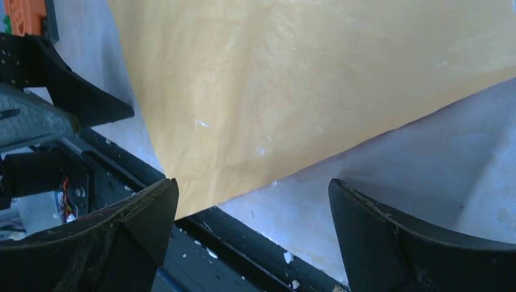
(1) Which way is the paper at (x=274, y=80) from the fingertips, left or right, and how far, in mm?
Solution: 15 mm right.
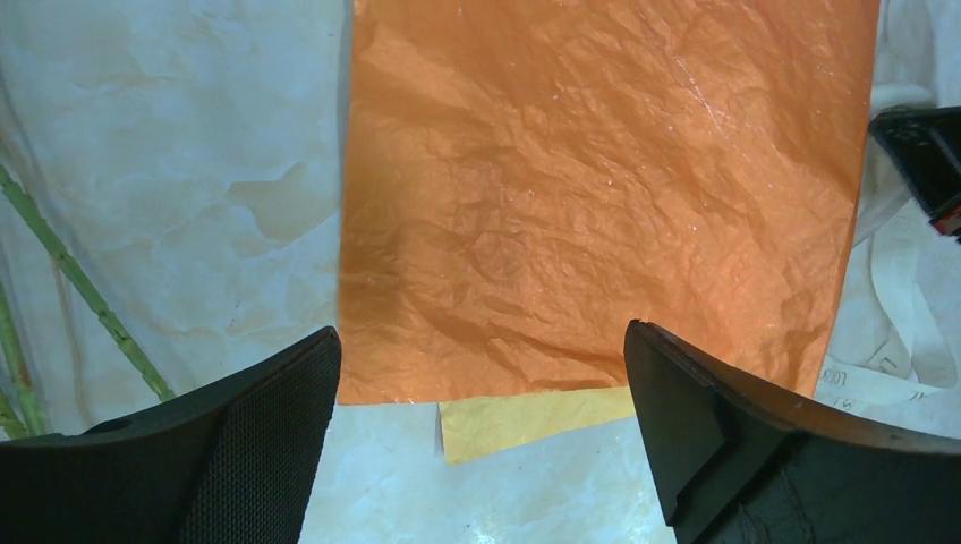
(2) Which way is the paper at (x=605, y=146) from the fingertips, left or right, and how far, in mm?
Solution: 58 mm right.
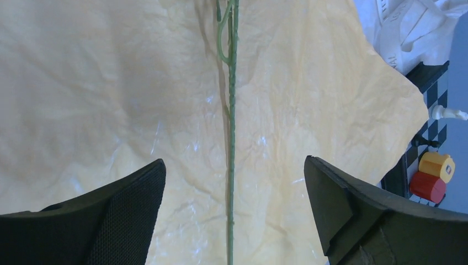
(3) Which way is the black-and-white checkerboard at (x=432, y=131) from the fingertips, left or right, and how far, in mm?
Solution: 339 mm right.
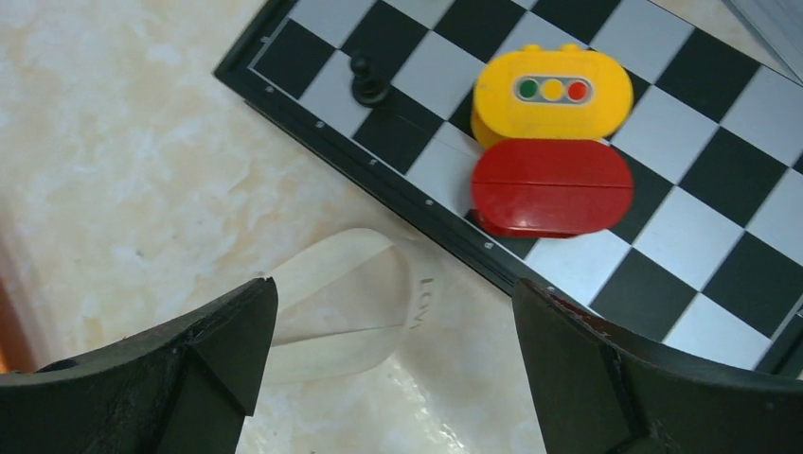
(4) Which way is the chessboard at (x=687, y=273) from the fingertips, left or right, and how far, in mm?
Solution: 135 mm right.
